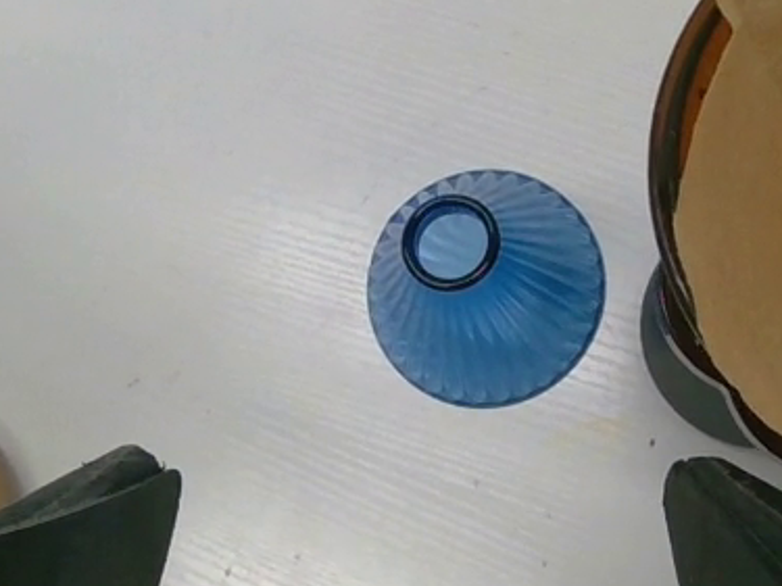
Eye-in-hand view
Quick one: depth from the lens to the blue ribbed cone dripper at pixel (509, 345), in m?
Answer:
It's 0.345 metres away.
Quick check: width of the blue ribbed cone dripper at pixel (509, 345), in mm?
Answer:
My estimate is 94 millimetres.
